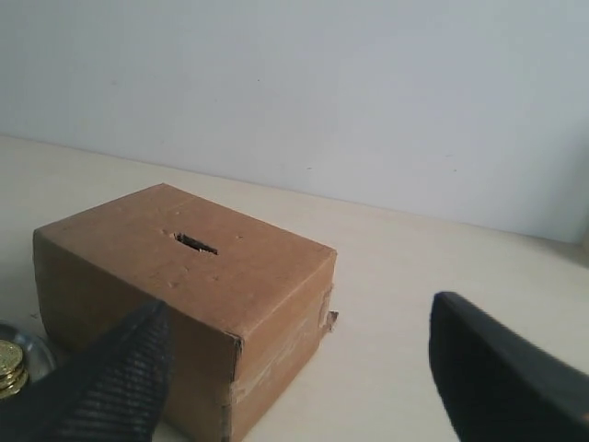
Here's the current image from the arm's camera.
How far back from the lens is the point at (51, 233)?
~34.4 centimetres

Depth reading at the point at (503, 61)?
~57.8 centimetres

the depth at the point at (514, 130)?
~61.0 centimetres

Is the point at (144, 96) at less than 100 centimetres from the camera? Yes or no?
yes

